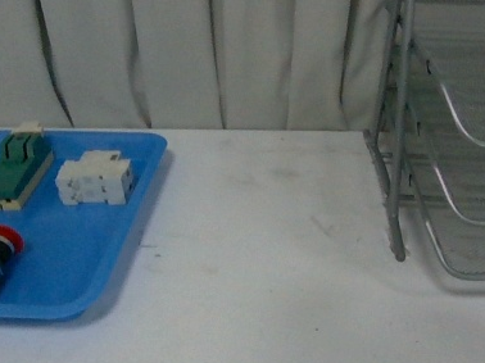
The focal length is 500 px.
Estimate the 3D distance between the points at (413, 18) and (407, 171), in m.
0.146
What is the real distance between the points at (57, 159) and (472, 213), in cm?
50.8
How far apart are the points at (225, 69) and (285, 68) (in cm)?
8.1
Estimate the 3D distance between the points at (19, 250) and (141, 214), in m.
0.121
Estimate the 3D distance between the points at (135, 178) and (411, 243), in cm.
32.1
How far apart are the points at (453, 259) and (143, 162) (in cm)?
37.6
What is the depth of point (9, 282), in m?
0.464
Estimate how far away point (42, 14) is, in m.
0.644
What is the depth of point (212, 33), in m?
0.647
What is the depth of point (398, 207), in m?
0.542
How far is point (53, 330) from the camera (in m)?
0.449
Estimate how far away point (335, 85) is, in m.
0.686
